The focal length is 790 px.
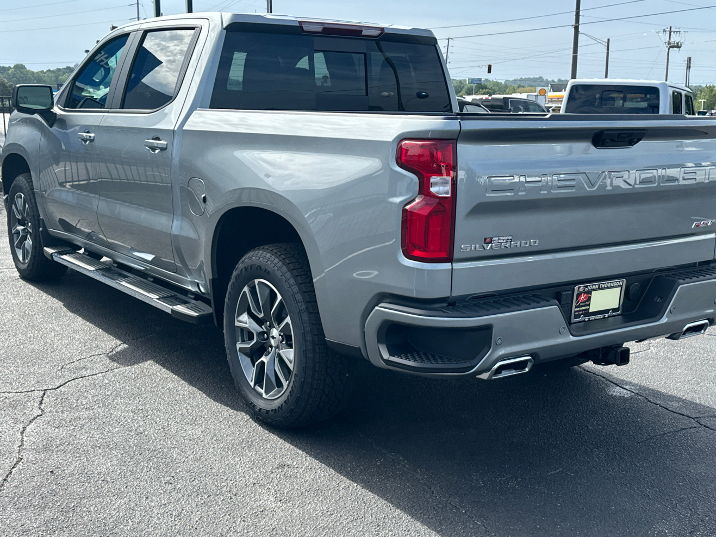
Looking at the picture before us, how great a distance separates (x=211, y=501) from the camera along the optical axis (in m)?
3.30

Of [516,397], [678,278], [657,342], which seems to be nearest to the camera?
[678,278]

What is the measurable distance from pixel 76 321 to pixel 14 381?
1.26 m

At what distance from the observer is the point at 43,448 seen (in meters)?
3.76

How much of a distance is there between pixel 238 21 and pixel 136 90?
3.11ft

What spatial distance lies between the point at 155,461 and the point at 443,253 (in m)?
1.69

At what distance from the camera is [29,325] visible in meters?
5.71

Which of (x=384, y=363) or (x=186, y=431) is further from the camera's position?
(x=186, y=431)

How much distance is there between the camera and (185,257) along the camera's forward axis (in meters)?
4.49

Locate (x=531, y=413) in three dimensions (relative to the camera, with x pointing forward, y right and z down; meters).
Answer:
(4.30, 0.95, 0.79)

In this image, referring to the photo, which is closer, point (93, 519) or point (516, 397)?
point (93, 519)

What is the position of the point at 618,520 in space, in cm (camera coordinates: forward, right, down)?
(322, 107, 103)

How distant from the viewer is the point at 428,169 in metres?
2.98

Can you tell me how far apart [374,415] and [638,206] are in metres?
1.73

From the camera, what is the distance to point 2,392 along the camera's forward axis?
14.6ft

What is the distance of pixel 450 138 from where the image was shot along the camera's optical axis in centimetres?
296

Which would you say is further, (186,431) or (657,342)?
(657,342)

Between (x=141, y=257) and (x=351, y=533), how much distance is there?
2.61 metres

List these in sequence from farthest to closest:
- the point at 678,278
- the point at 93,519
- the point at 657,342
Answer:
the point at 657,342
the point at 678,278
the point at 93,519

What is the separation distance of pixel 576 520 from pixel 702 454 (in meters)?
1.03

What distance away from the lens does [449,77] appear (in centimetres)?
543

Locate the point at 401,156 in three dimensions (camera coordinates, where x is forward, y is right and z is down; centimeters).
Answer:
(302, 17, -43)

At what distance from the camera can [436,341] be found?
3.11 m
